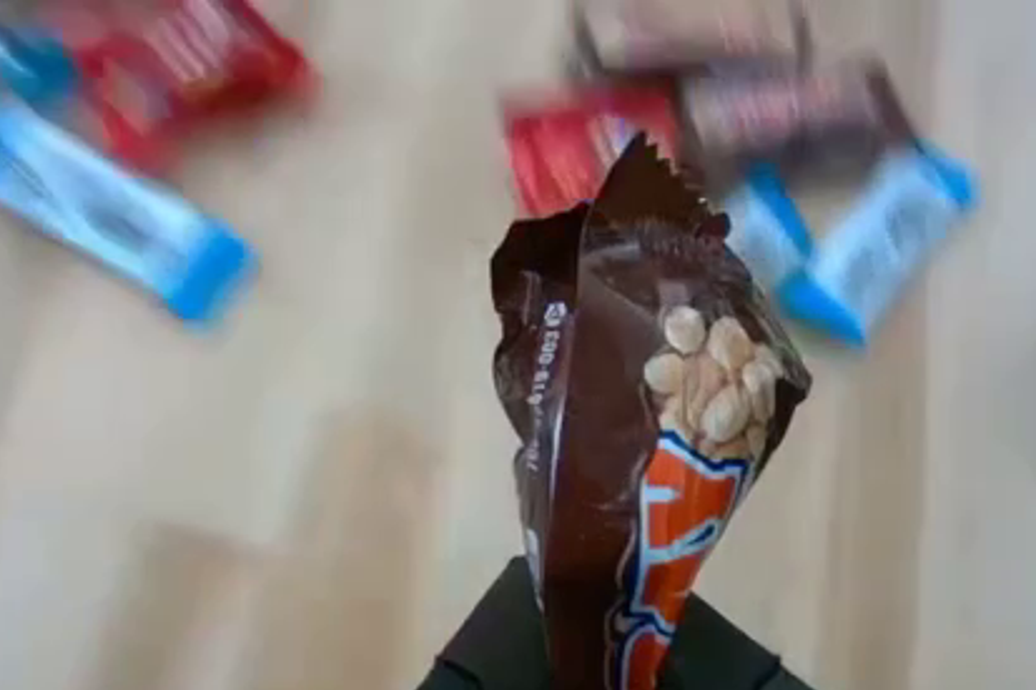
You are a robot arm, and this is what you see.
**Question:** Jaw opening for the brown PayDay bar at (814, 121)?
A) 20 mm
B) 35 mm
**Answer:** B

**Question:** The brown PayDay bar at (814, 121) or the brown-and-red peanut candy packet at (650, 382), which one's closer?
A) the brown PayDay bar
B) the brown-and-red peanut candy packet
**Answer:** B

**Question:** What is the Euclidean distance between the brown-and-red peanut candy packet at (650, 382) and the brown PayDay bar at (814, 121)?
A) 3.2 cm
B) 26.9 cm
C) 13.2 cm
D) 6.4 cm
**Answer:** B

